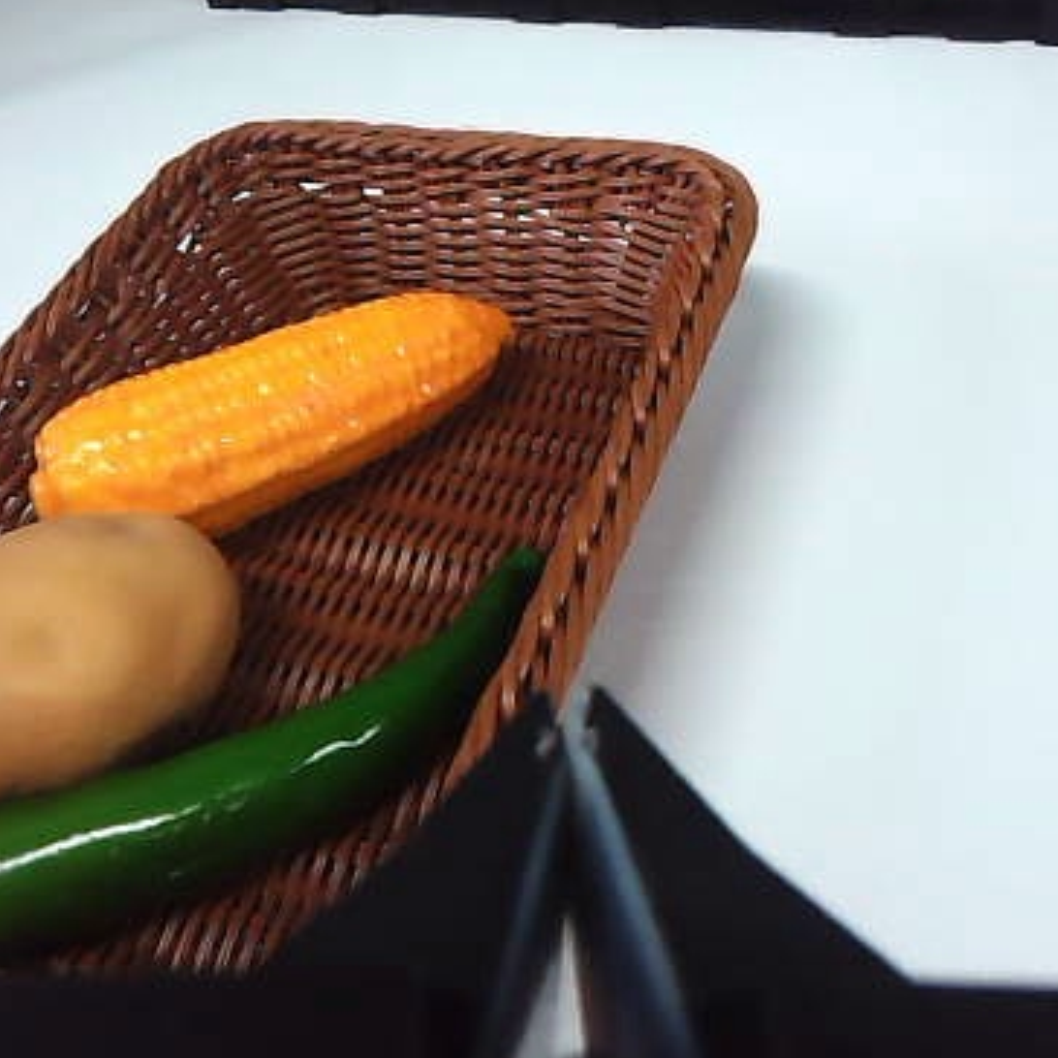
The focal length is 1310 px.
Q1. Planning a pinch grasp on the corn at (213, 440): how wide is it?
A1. Around 45 millimetres, I'd say.

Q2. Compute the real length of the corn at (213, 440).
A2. Around 133 millimetres, longest side.

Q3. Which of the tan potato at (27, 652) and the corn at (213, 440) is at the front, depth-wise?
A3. I'd say the tan potato.

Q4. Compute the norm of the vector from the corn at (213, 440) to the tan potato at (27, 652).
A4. Looks like 81 millimetres.

